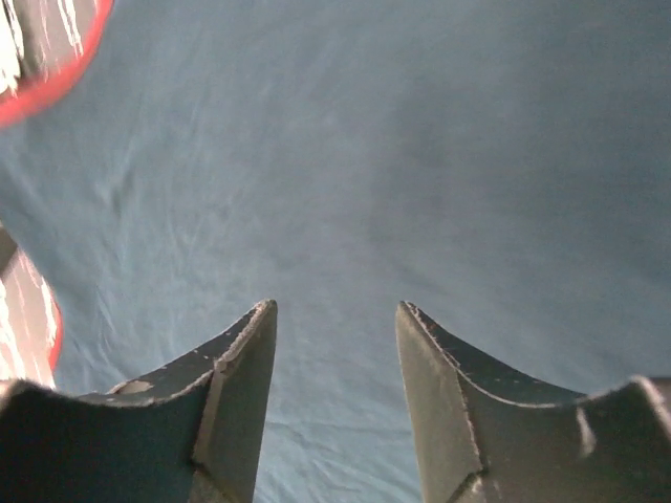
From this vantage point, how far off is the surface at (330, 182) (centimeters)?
24.5 cm.
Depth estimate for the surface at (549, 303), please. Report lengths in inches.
7.9 in.
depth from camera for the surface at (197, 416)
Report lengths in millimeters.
69 mm.
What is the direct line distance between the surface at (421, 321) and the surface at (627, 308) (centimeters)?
12.5 cm.
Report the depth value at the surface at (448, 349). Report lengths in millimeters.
96 mm.
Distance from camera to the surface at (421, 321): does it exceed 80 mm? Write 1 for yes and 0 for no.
1
